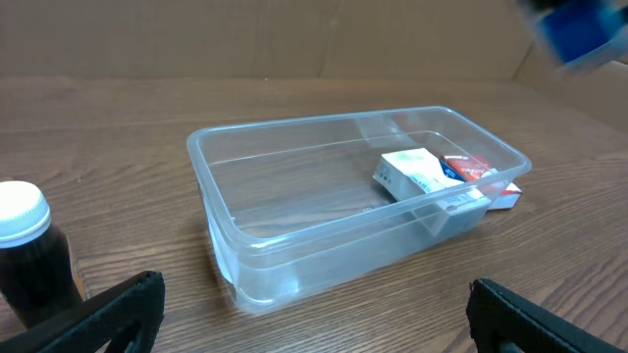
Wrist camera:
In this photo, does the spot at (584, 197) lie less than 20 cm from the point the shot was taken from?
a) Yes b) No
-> b)
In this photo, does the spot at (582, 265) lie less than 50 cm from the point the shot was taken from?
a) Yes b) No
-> a)
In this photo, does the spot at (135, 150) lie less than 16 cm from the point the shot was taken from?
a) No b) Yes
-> a)
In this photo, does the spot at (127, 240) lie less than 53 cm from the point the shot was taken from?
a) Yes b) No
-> a)
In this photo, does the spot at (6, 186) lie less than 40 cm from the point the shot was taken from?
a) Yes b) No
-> a)
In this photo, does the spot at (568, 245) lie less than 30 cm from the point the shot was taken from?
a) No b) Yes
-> a)
